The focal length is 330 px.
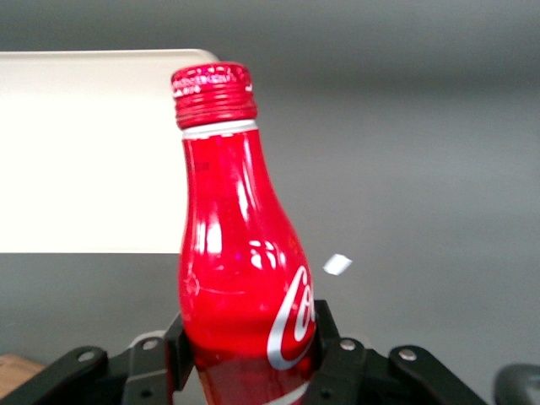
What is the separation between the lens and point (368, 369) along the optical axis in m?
0.10

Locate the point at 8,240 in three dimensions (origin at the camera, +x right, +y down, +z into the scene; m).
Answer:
(-0.373, 0.052, 0.452)

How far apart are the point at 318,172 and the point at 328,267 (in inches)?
5.14

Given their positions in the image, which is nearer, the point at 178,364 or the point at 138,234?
the point at 178,364

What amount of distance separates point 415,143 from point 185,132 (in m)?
0.38

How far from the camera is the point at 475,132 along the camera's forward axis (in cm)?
42.0

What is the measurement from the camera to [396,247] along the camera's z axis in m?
0.44

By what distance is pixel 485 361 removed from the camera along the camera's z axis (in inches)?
17.92

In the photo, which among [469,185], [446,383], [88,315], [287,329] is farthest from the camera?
[88,315]

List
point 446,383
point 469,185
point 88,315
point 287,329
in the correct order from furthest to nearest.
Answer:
point 88,315
point 469,185
point 287,329
point 446,383

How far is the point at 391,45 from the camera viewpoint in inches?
16.15

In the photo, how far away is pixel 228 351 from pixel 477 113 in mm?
445

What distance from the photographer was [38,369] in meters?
0.46

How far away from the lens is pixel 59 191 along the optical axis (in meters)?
0.44

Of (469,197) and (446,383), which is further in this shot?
(469,197)

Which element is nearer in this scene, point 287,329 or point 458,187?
point 287,329

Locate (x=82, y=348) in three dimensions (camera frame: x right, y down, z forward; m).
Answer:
(-0.061, 0.047, 0.103)

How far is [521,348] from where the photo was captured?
1.481 feet

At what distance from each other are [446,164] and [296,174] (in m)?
0.20

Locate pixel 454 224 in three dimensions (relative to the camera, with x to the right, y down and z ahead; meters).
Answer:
(0.242, 0.029, 0.434)

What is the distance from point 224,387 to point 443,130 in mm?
417

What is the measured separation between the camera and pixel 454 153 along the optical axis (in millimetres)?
423

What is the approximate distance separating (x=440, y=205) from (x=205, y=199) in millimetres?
405
